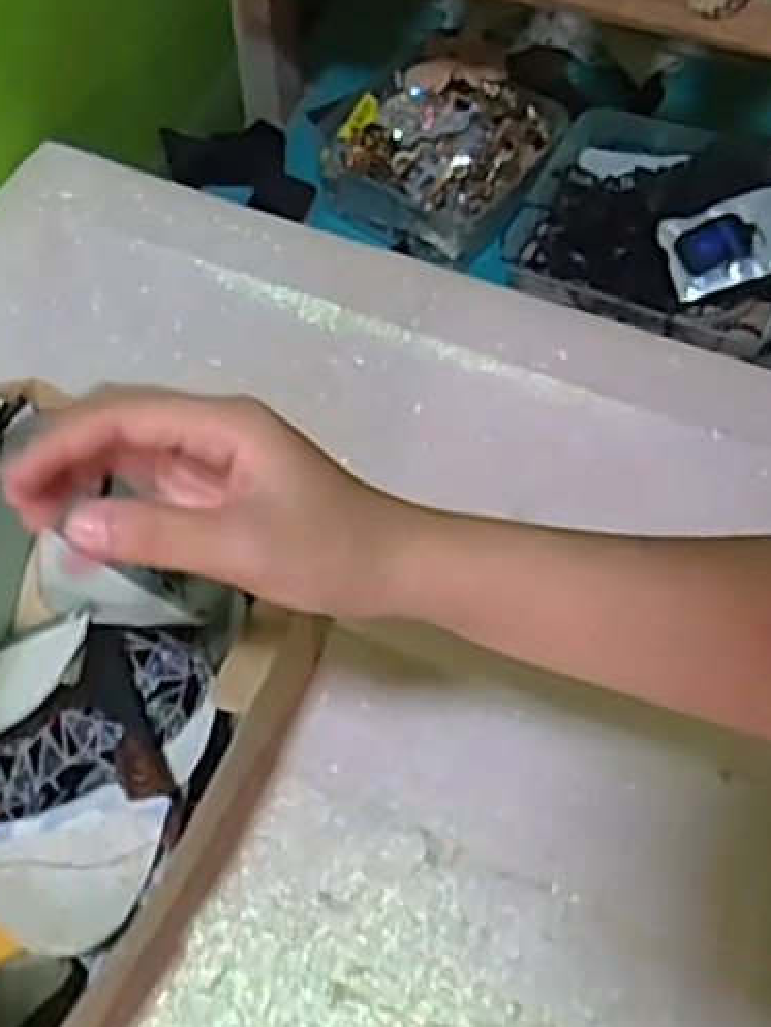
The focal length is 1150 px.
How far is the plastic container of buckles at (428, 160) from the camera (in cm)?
93.9
